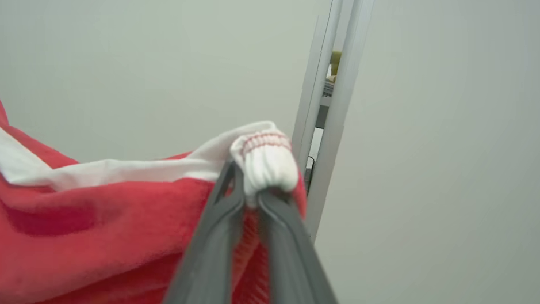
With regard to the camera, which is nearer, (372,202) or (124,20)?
(372,202)

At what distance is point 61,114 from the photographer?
0.657 m

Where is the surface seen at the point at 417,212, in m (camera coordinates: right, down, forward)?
(0.252, 0.103, 0.496)

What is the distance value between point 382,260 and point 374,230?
2.28 inches

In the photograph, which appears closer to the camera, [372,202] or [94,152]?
[372,202]

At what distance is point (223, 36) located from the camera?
545mm

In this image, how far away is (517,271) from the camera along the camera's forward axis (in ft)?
1.528

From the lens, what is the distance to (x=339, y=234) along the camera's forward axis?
534 millimetres

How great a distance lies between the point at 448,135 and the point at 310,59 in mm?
260

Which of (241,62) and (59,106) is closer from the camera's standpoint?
(241,62)

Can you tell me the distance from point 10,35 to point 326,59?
80.8 cm

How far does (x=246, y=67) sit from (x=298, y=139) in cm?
17.1

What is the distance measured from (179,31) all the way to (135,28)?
0.356ft

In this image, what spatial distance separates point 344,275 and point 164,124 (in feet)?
1.552

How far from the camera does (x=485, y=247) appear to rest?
1.559ft

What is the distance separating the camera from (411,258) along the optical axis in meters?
0.507

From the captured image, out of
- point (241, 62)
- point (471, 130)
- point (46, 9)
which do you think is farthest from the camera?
point (46, 9)

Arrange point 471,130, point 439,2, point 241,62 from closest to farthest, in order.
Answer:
point 439,2, point 471,130, point 241,62

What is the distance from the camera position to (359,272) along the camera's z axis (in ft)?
1.745

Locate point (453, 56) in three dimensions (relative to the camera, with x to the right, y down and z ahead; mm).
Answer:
(277, -145, 430)

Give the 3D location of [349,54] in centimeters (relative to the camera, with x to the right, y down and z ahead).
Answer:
(12.5, -15.3, 44.3)

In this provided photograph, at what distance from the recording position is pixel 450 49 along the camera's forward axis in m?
0.426

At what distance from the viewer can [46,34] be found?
641 mm
